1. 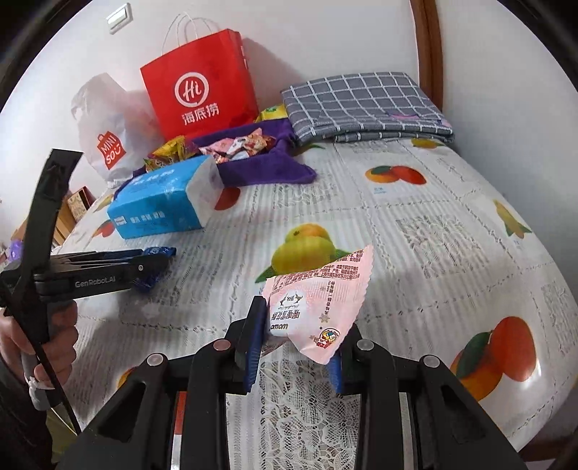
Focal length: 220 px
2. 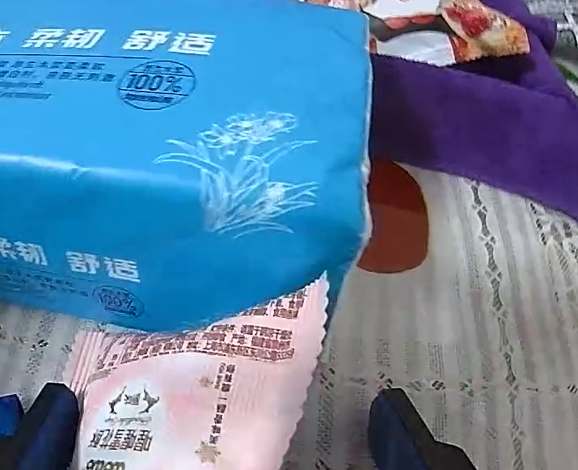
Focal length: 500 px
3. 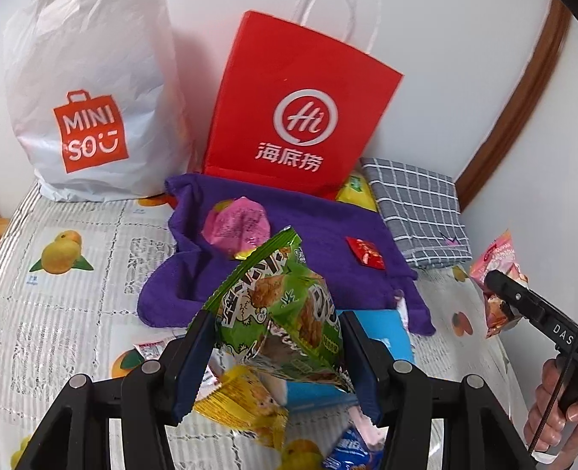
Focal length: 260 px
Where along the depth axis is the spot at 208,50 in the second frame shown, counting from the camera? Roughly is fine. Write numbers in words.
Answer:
Four inches
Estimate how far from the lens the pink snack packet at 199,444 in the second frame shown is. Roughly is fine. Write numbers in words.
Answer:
Three inches
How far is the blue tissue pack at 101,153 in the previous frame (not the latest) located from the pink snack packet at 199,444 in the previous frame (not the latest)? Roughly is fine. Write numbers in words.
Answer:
Two inches
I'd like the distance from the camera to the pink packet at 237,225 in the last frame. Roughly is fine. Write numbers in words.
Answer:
Eleven inches
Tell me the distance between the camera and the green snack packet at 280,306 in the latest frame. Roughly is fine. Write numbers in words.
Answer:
Three inches
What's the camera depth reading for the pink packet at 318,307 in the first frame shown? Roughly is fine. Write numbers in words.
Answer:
Three inches
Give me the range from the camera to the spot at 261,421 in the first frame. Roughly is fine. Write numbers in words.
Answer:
Four inches
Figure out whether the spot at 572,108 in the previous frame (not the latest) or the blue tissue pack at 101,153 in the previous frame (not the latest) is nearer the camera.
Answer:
The blue tissue pack at 101,153 in the previous frame (not the latest)
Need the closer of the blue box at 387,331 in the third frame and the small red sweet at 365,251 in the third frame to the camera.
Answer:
The blue box
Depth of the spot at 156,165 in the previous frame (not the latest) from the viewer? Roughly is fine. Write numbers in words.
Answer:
Three inches
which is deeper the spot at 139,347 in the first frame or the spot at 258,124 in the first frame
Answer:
The spot at 258,124 in the first frame
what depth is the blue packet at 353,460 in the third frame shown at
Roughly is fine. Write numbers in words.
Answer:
Seven inches
